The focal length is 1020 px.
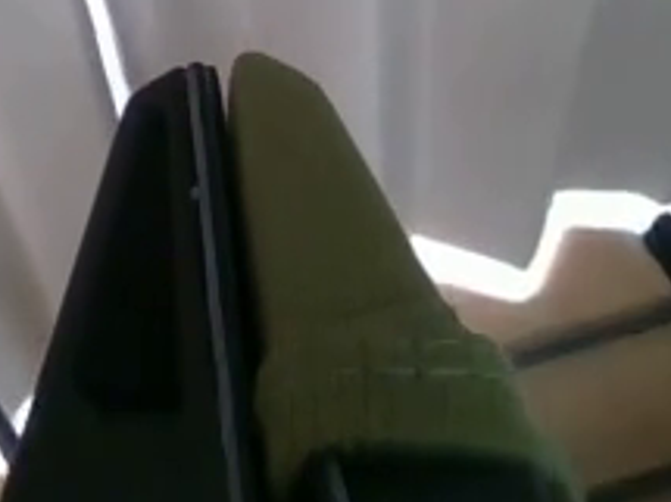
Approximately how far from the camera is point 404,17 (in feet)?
2.740

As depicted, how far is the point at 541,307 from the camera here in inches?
48.77

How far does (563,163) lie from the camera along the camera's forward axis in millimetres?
1110

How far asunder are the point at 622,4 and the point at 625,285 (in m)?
0.420

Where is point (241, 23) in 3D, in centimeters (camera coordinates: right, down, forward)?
(-7.4, -18.0, 78.9)

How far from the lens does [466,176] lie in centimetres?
109.2

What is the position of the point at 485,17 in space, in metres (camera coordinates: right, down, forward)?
(0.124, -0.200, 0.882)

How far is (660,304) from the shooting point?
1234 mm

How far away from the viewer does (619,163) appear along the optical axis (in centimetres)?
120.6

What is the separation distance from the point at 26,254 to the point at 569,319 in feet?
2.038

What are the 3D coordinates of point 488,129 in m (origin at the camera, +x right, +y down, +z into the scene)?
(0.143, -0.120, 1.019)

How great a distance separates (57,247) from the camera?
3.139 feet

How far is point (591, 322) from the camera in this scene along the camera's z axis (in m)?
1.223

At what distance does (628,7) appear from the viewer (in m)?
0.950

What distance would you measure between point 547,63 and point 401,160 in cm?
16.7
